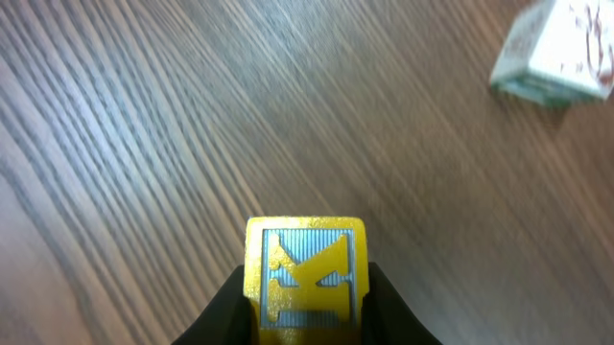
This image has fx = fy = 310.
Depth estimate for the spot at (x=480, y=126), please. Use cm. A rough figure will do. Just the number.
=> 14
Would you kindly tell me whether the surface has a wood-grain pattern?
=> Yes, it does.
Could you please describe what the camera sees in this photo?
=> The photo looks down at a dark brown surface with a streaky wood-grain pattern. At the bottom edge there is a yellow block with a blue-grey striped panel and a raised yellow design, with black parts on either side of it. In the upper right corner, a blurry pale block with greenish sides is partly in view.
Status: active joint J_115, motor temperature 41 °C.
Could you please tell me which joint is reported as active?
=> The active joint is J_115.
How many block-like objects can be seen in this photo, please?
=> Two blocks
